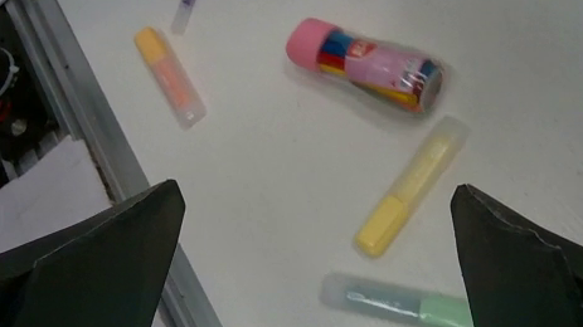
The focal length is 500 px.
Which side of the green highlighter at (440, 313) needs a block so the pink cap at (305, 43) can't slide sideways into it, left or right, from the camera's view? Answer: left
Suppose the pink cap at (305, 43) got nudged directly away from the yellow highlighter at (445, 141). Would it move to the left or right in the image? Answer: left
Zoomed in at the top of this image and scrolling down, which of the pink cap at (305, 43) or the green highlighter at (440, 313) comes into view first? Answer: the pink cap
